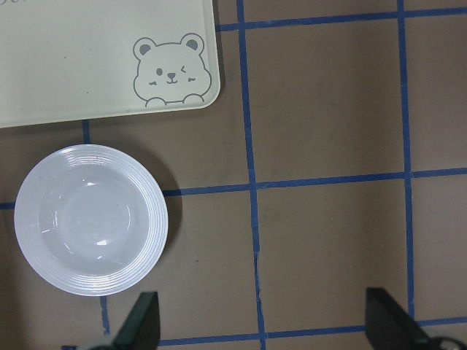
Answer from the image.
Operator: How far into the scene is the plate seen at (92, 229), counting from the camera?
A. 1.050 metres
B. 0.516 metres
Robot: B
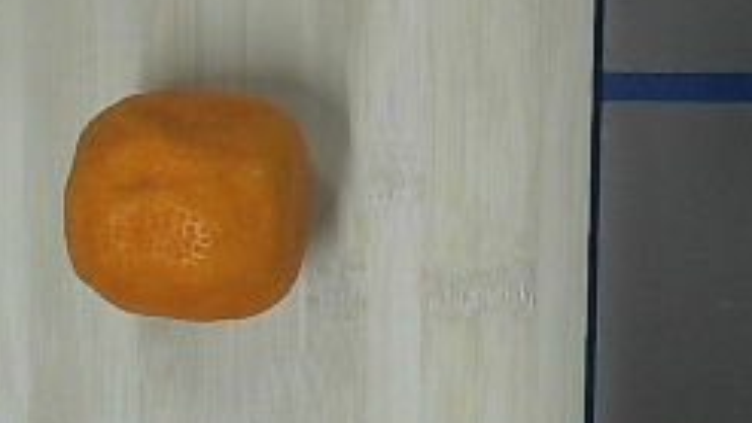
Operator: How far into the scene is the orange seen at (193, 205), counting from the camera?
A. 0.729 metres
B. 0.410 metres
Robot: B
